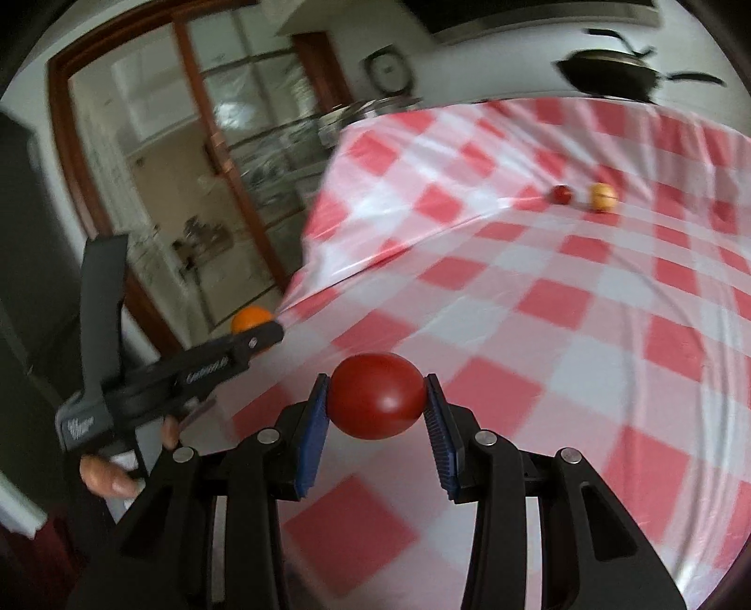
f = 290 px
If the orange at <251, 316> were moved halfway toward the red tomato at <376, 392>, would it then be right of the red tomato at <376, 392> in the camera's view? no
After an up-down flip of the picture, where would the red tomato at <376, 392> sit relative to the orange at <251, 316>: left or right? right
Suppose the red tomato at <376, 392> and the orange at <251, 316> were aligned directly in front of the lens, one behind the other. Which would hide the other, the orange at <251, 316> or the red tomato at <376, 392>? the red tomato
